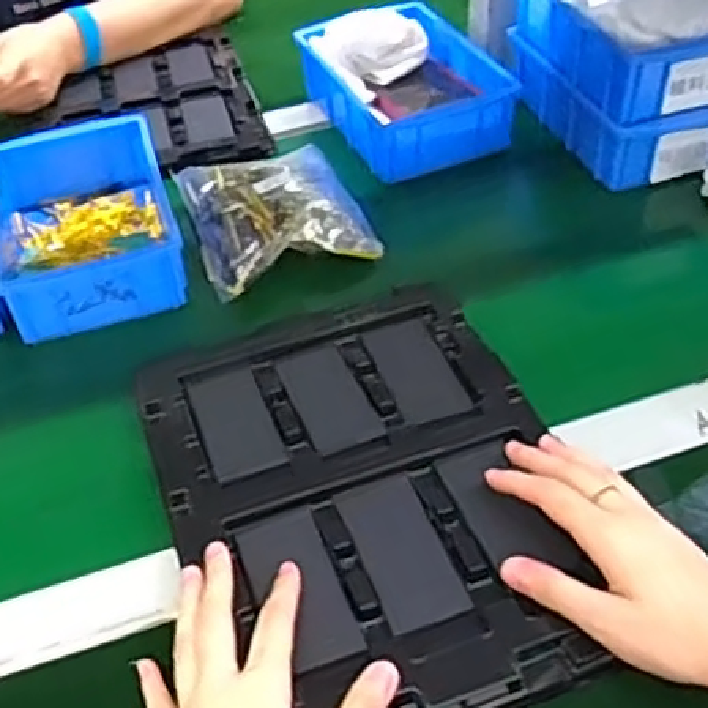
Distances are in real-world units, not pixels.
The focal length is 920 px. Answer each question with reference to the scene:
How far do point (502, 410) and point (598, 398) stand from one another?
0.386 m

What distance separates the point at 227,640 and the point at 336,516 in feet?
0.328

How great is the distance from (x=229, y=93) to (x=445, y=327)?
0.415m

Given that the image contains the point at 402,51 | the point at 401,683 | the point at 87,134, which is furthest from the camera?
the point at 402,51

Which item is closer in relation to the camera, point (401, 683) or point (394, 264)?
point (401, 683)

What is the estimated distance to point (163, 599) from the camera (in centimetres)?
49.8

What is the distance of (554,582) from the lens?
0.465 metres

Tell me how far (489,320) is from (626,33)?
33.5cm

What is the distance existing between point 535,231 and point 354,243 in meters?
0.268

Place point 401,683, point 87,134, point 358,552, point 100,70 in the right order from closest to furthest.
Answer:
point 401,683 < point 358,552 < point 87,134 < point 100,70

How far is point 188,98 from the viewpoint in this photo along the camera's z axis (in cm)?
90.5

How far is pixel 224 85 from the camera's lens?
0.922 m

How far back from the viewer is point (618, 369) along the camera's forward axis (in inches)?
35.26

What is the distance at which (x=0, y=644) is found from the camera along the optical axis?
0.497m

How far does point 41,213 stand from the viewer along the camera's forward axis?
0.773 m

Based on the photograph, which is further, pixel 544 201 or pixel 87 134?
pixel 544 201

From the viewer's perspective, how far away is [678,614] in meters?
0.439

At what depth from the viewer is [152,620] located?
494 mm

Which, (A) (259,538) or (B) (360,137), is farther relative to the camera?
(B) (360,137)

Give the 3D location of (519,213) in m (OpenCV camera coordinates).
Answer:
(0.160, -0.137, 0.897)

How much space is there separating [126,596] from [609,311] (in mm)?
548

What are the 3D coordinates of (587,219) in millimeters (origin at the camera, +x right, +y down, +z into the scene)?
(213, -124, 851)

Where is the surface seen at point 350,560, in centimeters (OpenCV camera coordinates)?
(-0.2, 10.8, 49.6)
